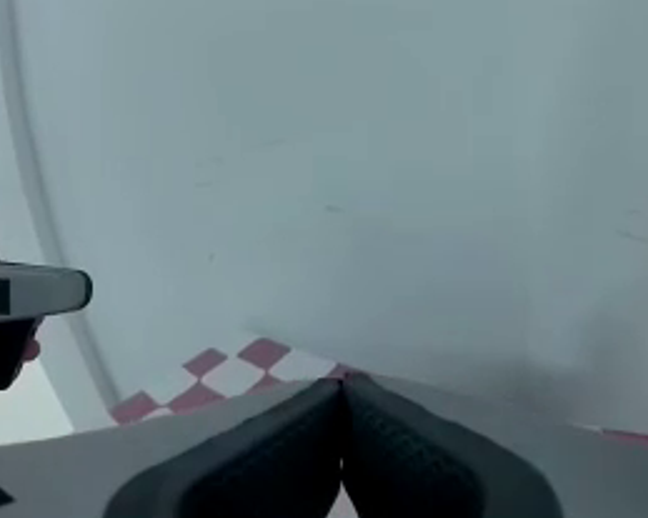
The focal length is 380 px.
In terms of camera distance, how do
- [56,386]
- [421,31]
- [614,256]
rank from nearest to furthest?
[614,256]
[421,31]
[56,386]

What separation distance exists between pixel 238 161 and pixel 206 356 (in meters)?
0.341

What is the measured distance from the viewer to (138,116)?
1.949 ft

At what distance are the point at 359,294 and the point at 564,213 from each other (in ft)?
1.345

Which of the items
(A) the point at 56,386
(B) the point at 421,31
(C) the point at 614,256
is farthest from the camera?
(A) the point at 56,386

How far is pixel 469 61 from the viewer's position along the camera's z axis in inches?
23.72

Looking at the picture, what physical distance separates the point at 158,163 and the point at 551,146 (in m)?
0.696

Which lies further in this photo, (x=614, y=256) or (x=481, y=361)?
(x=481, y=361)

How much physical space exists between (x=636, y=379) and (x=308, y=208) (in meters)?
0.623

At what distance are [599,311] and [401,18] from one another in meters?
0.620

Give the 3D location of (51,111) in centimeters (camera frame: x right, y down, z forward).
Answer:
(-50.1, -24.6, 57.5)

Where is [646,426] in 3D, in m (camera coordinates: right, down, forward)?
(0.509, 0.296, 0.485)

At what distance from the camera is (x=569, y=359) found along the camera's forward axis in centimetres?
67.4

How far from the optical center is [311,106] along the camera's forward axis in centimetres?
61.4

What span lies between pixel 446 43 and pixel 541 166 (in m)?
0.291

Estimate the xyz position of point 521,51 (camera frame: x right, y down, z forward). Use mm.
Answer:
(363, -370, 567)

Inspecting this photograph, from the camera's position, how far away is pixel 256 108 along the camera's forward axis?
60.8cm

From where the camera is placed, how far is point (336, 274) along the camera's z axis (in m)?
0.723

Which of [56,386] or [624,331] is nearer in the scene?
[624,331]

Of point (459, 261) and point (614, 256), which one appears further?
point (459, 261)

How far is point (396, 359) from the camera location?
80.1 centimetres

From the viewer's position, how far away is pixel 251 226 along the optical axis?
67.8cm

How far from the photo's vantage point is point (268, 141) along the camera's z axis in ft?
2.063
